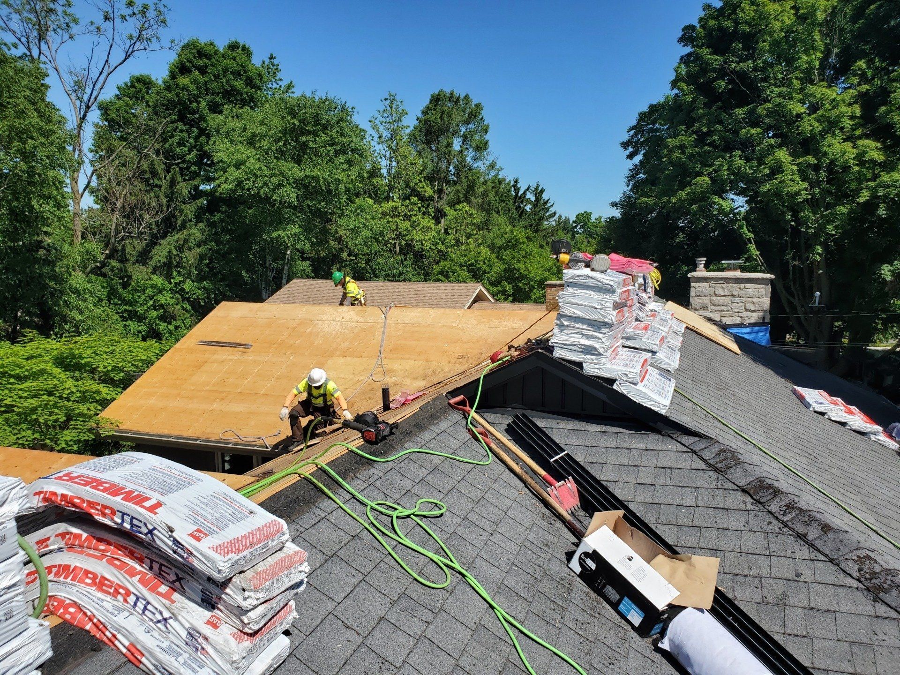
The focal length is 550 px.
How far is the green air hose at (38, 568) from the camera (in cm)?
212.3
